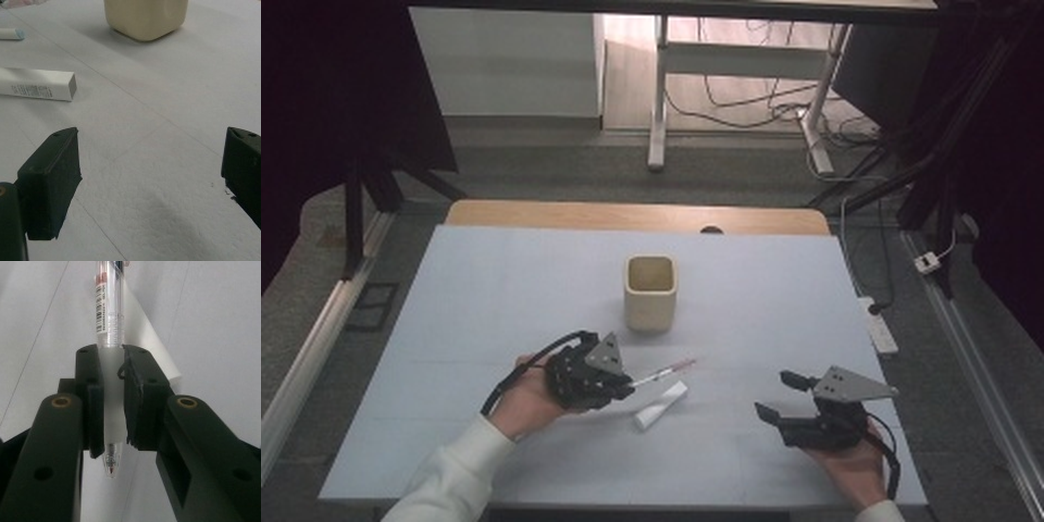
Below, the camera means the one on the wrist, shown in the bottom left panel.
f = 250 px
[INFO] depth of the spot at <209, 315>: 18.5 centimeters.
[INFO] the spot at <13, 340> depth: 16.8 centimeters.
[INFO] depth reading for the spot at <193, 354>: 17.7 centimeters.
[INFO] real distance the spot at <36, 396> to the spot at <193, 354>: 11.1 centimeters.
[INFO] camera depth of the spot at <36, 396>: 15.9 centimeters.
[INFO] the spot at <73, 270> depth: 18.6 centimeters.
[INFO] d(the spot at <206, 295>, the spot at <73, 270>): 10.3 centimeters.
